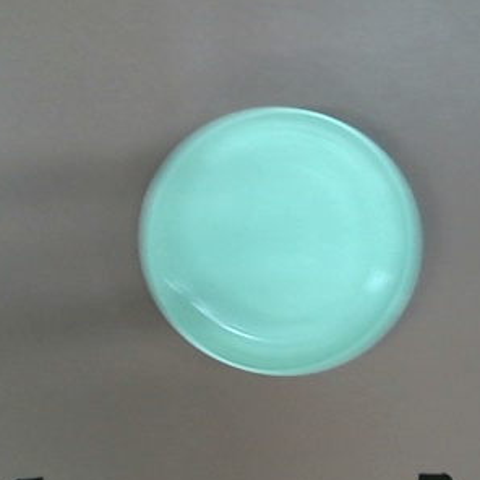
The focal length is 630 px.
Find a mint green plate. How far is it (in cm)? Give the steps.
Position in the image: (282, 232)
Opposite edges: (140, 240), (420, 240)
Size in the image = 420 - 140 = 280 px
Actual size: about 20.1 cm
Distance from the camera = focal length * actual size / size in the image = 630 * 20.1 / 280 = 45.2 cm
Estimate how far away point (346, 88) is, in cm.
44.9
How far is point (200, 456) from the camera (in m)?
0.526
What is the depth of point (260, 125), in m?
0.447
